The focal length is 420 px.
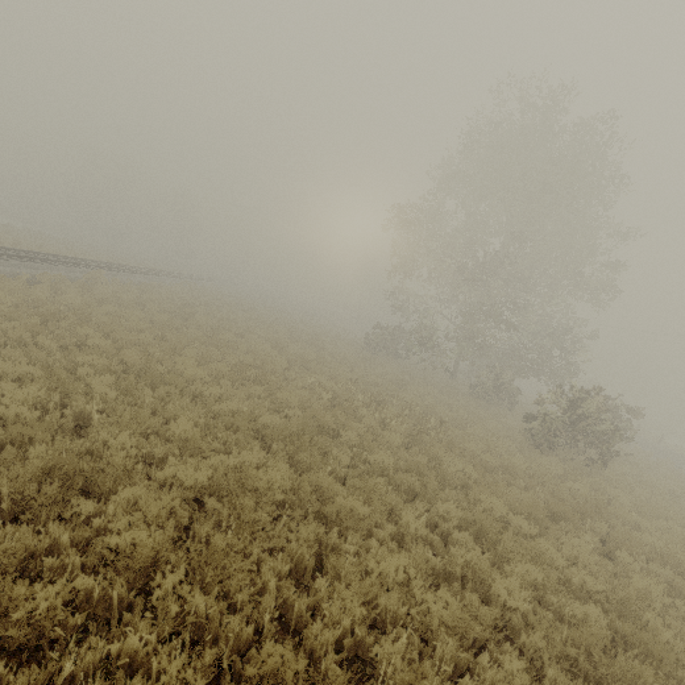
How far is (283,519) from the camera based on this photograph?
6.02 metres

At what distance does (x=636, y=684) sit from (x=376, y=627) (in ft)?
9.55

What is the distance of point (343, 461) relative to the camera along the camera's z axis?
893 cm

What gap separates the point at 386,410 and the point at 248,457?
752 centimetres

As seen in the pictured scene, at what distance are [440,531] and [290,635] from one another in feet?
12.9

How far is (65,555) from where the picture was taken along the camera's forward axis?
4.05 m

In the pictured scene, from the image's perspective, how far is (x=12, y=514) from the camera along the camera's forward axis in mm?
4556

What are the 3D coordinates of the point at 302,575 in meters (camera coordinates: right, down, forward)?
(-0.53, 2.98, 5.36)

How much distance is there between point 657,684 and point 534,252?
27714 mm

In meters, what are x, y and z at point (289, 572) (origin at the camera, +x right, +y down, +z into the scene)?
(-0.68, 2.89, 5.25)

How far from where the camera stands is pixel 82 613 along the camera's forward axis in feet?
12.5

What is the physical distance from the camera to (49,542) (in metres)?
4.13

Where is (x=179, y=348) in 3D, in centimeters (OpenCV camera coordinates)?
(-524, 20, 1313)

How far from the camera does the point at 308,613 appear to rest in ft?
14.8

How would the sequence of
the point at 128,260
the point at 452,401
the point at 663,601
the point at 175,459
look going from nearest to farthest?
the point at 175,459 → the point at 663,601 → the point at 452,401 → the point at 128,260

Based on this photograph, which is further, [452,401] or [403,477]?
[452,401]

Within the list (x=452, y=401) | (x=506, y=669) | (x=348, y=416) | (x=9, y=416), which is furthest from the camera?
(x=452, y=401)

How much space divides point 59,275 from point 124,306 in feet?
13.2

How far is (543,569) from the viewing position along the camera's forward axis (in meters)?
7.49

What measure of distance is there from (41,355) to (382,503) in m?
7.60

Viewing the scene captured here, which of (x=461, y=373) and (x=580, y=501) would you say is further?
(x=461, y=373)

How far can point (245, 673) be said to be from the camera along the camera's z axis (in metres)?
3.39
